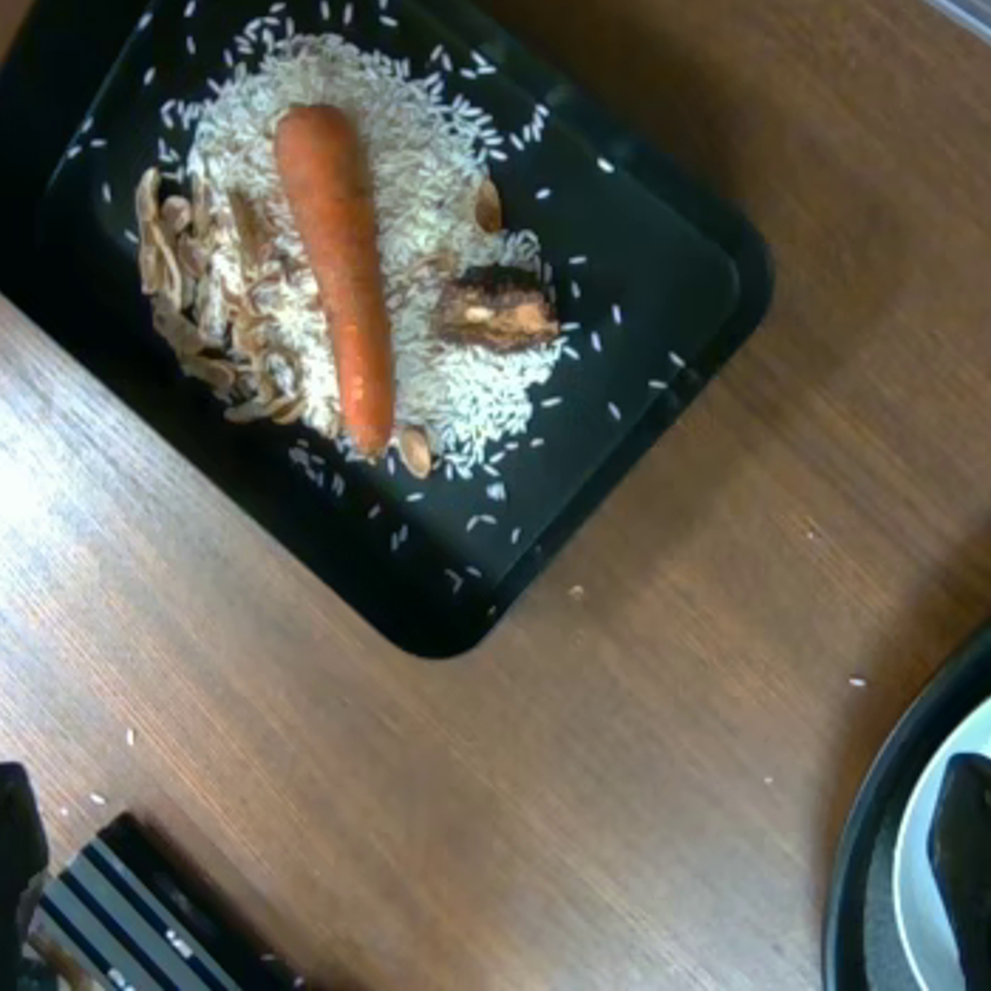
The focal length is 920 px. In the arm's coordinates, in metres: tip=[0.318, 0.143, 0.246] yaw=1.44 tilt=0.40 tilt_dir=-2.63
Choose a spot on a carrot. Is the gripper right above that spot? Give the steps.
Carrot: at (318, 151)
Where the gripper would land: (662, 484)
Gap right in the picture ≈ -0.119 m
Gap up in the picture ≈ 0.115 m
Picture right, in the arm's axes = (cos(yaw), sin(yaw)) = (cos(1.44), sin(1.44)) = (0.130, 0.991)
Picture up, in the arm's axes = (-sin(yaw), cos(yaw)) = (-0.991, 0.130)
Move = gap right · picture right + gap up · picture up = -0.119 · (0.130, 0.991) + 0.115 · (-0.991, 0.130) = (-0.129, -0.103) m
Target = tip + move = (0.318, 0.143) + (-0.129, -0.103) = (0.189, 0.040) m
Distance to move = √((-0.129)² + (-0.103)²) = 0.165 m
Lined up (within 0.02 m)? 0.165 ≥ 0.02, so no
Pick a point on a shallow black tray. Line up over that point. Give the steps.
Shallow black tray: at (69, 131)
Where the gripper would land: (662, 484)
Gap right in the picture ≈ -0.242 m
Gap up in the picture ≈ 0.135 m
Picture right, in the arm's axes = (cos(yaw), sin(yaw)) = (cos(1.44), sin(1.44)) = (0.130, 0.991)
Picture up, in the arm's axes = (-sin(yaw), cos(yaw)) = (-0.991, 0.130)
Move = gap right · picture right + gap up · picture up = -0.242 · (0.130, 0.991) + 0.135 · (-0.991, 0.130) = (-0.165, -0.222) m
Target = tip + move = (0.318, 0.143) + (-0.165, -0.222) = (0.153, -0.079) m
Distance to move = √((-0.165)² + (-0.222)²) = 0.277 m
Lined up before the move (within 0.02 m)? 0.277 ≥ 0.02, so no
